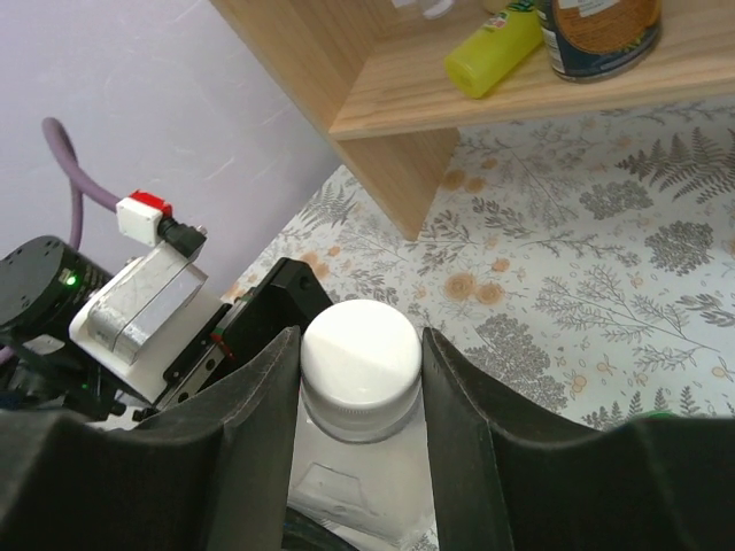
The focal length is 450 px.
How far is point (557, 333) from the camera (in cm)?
46.3
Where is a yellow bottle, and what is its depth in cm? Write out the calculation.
Location: (478, 63)
Edges: (481, 28), (514, 65)
Apparent span = √((514 − 481)² + (65 − 28)²) = 50 px
Real span ≈ 3.9 cm
Depth = focal length × real span / apparent span = 450 × 3.9 / 50 = 35.1 cm
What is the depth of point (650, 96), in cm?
30.0
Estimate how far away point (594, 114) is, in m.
0.580
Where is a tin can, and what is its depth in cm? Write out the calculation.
Location: (595, 39)
Edges: (546, 41), (656, 41)
Apparent span = 656 − 546 = 110 px
Real span ≈ 7.1 cm
Depth = focal length × real span / apparent span = 450 × 7.1 / 110 = 29.0 cm
